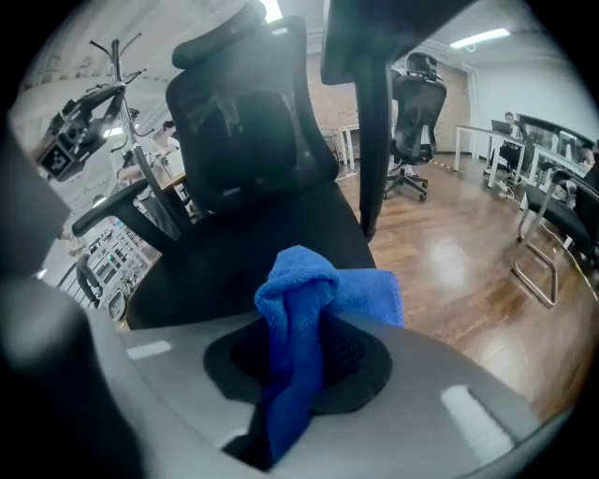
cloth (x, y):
(304,308)
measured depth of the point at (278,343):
77 mm
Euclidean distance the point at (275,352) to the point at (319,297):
47 mm
